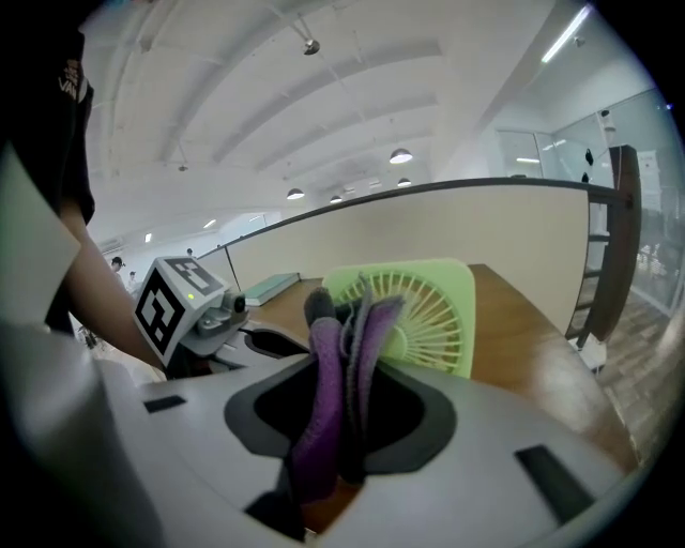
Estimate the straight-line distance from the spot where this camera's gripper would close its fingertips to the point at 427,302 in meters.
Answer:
0.078

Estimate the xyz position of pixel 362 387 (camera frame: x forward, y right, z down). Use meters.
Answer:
(0.080, 0.010, 0.064)

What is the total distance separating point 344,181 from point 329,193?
0.791 m

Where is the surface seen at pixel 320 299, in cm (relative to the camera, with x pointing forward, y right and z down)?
(12.1, -1.9, 1.8)

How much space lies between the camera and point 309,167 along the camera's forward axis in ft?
14.253

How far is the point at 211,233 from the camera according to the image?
5050mm

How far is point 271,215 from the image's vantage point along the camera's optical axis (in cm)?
554.9

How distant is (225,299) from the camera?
14.4 cm

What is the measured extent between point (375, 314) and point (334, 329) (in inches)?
1.10

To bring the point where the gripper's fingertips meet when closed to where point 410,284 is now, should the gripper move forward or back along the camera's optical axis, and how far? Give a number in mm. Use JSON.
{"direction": "forward", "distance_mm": 24}

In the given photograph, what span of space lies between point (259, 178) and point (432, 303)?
579.5cm

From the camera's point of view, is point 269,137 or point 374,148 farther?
point 374,148

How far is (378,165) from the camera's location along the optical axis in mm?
4561

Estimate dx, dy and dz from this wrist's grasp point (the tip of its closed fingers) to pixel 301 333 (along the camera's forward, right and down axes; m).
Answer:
(0.225, -0.088, 0.073)

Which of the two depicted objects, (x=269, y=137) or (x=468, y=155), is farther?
(x=269, y=137)

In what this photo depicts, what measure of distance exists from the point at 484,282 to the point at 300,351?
44.7 centimetres

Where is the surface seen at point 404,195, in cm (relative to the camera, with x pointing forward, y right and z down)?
(47.0, 18.9, -25.6)

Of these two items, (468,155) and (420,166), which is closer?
(468,155)

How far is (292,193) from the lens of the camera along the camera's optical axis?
3.877 meters

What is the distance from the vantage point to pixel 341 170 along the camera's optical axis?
4.684 m

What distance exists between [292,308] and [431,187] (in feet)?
1.869

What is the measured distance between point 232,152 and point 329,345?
5.031 metres

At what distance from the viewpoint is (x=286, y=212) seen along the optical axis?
215.39 inches

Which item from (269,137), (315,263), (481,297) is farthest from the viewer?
(269,137)

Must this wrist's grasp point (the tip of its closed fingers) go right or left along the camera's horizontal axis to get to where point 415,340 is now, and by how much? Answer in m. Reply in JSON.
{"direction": "right", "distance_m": 0.065}

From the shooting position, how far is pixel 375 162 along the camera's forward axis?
4418 millimetres

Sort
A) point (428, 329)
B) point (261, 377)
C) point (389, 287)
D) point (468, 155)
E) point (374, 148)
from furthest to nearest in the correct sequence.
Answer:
1. point (374, 148)
2. point (468, 155)
3. point (389, 287)
4. point (428, 329)
5. point (261, 377)
